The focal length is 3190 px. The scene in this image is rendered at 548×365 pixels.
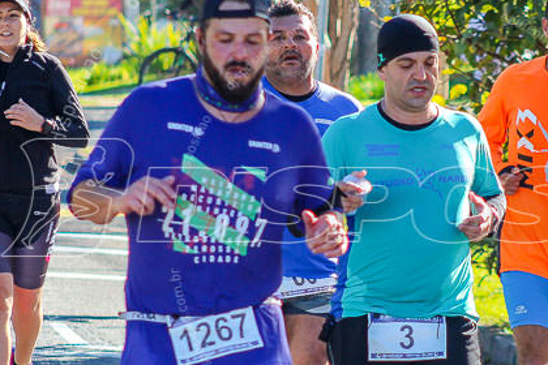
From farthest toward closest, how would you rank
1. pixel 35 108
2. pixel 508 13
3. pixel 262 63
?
pixel 508 13
pixel 35 108
pixel 262 63

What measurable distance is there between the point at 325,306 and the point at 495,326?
881 cm

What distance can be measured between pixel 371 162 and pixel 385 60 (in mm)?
378

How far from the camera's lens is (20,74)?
16.2 metres

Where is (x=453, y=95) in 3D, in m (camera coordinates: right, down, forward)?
(1.23, -0.60, 21.93)

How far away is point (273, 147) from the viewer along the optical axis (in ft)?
31.6

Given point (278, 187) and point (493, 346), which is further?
point (493, 346)

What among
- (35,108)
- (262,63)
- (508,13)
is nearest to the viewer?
(262,63)

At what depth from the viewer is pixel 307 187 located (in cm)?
982

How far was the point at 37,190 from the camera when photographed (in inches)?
639

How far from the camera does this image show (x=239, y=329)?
931 cm

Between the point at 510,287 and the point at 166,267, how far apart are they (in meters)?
4.49

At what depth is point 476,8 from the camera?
21361 mm

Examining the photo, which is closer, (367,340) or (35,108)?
(367,340)

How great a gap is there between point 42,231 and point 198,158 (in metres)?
6.84

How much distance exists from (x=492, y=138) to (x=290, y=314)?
3.82ft

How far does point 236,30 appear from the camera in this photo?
9.28m

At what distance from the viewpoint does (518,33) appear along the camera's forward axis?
69.3 feet

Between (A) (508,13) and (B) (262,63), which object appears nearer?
(B) (262,63)

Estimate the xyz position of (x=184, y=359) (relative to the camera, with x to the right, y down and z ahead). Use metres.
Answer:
(-0.26, 0.51, 9.20)

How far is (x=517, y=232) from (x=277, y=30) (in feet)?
4.43

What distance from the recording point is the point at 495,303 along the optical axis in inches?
971

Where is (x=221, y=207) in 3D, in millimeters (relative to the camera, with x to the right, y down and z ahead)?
(-155, 75, 9407)
